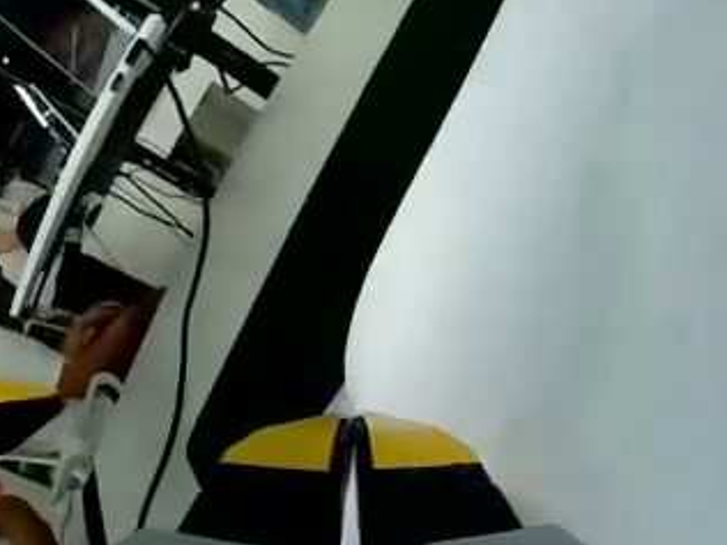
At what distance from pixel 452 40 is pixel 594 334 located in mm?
169

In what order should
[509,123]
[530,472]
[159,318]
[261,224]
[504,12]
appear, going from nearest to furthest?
[530,472] < [509,123] < [504,12] < [261,224] < [159,318]

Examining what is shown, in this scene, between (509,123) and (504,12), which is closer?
(509,123)

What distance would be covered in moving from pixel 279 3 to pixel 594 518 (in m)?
3.884

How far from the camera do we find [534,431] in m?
0.103

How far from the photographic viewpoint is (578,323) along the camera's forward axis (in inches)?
4.20

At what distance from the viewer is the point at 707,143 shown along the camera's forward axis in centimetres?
9.3

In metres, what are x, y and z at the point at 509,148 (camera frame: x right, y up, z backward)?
(0.049, 0.040, -0.152)

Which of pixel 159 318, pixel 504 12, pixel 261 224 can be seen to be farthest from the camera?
pixel 159 318

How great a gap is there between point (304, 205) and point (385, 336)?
117 millimetres

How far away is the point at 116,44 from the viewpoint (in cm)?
33.6

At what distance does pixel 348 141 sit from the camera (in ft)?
0.819

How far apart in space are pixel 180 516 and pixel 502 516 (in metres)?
0.196

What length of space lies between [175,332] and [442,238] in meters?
0.240

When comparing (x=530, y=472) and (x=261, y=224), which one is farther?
(x=261, y=224)

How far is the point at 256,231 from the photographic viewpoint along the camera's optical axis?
0.967 ft

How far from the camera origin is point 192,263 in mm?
374

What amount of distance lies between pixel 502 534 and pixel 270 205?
25.7 centimetres

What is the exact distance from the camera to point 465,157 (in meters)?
0.169

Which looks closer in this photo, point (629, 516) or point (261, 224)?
point (629, 516)

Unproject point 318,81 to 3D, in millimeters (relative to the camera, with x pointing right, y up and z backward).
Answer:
(-33, 140, -338)

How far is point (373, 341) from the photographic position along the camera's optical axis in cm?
16.3

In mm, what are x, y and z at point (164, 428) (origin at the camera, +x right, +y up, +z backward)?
(-120, -99, -271)
